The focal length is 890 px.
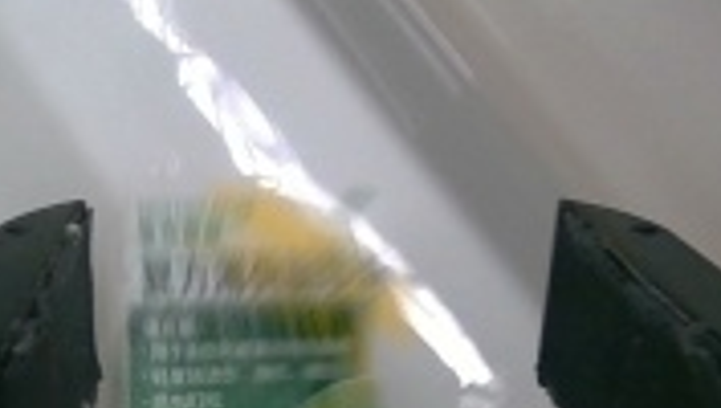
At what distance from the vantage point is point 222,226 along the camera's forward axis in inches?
7.91

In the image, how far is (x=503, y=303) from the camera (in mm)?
215

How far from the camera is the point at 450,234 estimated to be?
0.22 metres

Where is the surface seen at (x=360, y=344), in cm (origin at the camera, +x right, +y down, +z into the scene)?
(-0.1, 3.2, 20.1)

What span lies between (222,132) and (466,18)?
67mm

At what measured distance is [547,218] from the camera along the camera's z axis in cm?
22.2

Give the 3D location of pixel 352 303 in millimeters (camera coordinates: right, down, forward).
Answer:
(-2, 23, 204)

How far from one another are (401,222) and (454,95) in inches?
1.40

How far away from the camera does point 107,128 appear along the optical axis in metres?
0.21

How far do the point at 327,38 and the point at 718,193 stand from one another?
96mm

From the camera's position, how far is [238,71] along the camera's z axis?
218 mm

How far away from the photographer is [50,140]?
206 mm

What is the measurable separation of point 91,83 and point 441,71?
8.7 cm

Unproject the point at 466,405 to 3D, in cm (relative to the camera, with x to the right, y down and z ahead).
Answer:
(2.3, 4.6, 20.7)

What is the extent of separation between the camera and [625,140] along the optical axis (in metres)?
0.21

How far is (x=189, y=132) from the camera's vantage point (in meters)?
0.21

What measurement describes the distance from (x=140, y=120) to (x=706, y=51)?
123mm

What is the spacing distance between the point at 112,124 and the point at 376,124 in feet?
0.21
